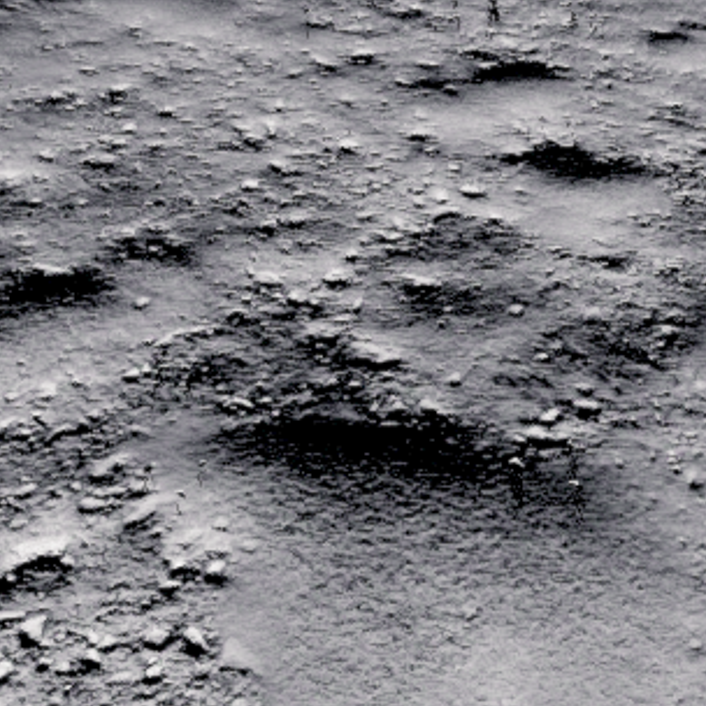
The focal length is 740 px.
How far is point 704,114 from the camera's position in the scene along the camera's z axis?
3822mm

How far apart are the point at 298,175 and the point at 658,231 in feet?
5.17

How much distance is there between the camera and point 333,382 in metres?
2.42

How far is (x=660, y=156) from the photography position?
3465mm

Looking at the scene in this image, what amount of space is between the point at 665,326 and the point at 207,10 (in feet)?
11.4

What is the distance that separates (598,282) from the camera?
109 inches

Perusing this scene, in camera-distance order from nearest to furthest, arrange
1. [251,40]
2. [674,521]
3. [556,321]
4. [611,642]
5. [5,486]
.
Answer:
[611,642]
[674,521]
[5,486]
[556,321]
[251,40]

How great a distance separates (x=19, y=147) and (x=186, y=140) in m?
0.69

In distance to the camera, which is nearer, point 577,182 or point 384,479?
point 384,479

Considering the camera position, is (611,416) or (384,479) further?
(611,416)

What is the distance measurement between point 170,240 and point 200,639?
5.34 feet

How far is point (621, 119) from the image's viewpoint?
3744 millimetres

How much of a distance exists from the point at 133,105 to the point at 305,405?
7.02ft

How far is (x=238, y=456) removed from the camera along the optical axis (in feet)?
7.24

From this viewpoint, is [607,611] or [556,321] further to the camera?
[556,321]

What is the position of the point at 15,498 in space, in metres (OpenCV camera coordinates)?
(-0.87, 0.38, 2.13)

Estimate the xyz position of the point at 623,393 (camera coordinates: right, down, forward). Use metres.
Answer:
(0.90, 0.13, 2.35)

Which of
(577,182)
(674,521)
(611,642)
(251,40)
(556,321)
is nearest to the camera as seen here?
(611,642)

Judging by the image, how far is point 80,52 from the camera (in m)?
4.16

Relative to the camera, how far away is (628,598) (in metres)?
1.84

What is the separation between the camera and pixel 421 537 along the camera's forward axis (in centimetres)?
199

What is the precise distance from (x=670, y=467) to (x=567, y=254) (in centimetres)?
107

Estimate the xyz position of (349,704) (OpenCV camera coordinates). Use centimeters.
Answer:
(0, 78, 169)
